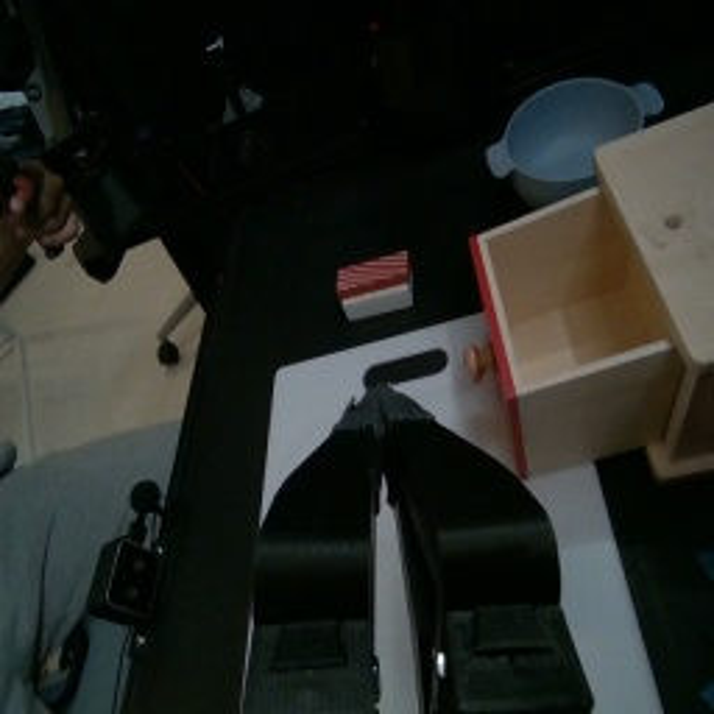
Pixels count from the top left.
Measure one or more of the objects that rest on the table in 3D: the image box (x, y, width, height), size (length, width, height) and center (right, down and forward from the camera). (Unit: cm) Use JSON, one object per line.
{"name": "red and white block", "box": [337, 251, 76, 70], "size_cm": [7.0, 3.2, 2.6], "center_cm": [1.9, -4.9, 42.4]}

